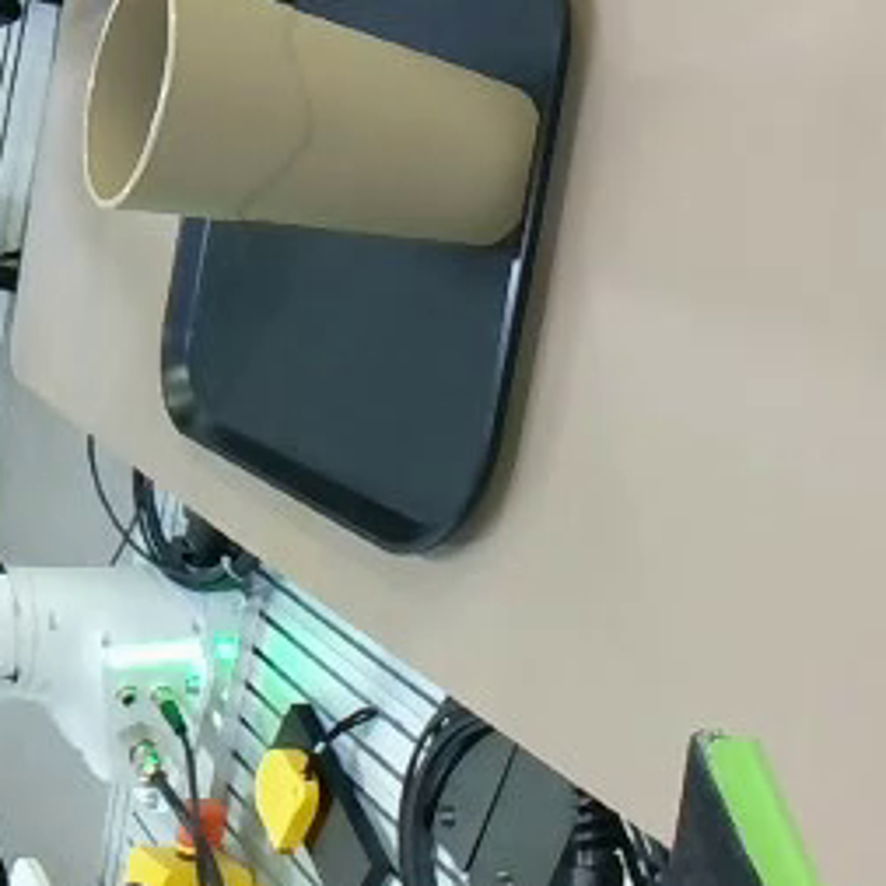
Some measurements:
Width-wise, the cup at [239, 106] comes in at 7.4 cm.
Physically, the cup at [239, 106] is about 16.7 cm in length.
Measured point to point, the cup at [239, 106] and the tray at [341, 362] are 21.2 cm apart.
Comparing the cup at [239, 106] and the tray, the more distant object is the tray.
